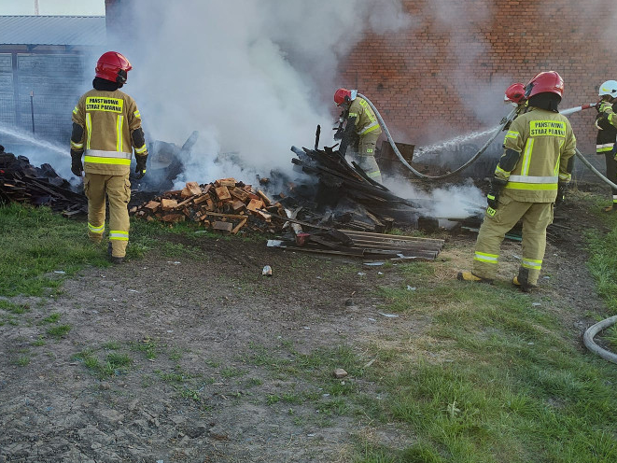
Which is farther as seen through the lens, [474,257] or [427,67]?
[427,67]

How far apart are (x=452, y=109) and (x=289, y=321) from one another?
10.0 metres

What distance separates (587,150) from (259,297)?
11086 mm

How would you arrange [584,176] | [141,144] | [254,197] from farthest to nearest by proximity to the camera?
[584,176] → [254,197] → [141,144]

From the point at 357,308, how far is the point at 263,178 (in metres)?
4.28

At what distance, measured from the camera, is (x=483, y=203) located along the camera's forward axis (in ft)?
30.6

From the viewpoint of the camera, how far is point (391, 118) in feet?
43.8

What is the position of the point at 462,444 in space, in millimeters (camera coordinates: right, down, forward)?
(700, 979, 2658)

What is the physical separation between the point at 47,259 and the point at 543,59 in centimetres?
1168

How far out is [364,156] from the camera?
9074mm

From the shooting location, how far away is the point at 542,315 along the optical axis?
4.82m

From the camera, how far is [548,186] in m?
5.37

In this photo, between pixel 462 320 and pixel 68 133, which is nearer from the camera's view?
pixel 462 320

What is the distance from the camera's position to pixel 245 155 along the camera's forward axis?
1028 centimetres

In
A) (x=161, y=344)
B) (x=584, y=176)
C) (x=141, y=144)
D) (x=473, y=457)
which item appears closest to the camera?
(x=473, y=457)

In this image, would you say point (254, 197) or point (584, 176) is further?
point (584, 176)

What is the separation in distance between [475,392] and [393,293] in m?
2.07

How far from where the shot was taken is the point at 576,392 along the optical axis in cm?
341

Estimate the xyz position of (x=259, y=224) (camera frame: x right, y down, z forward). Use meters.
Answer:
(-0.64, -0.09, 7.31)

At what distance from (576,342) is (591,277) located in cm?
205

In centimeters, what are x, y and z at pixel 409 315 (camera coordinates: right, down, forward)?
(81, 68, 470)

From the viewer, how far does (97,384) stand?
3.07 meters

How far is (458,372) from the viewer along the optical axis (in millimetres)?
3487
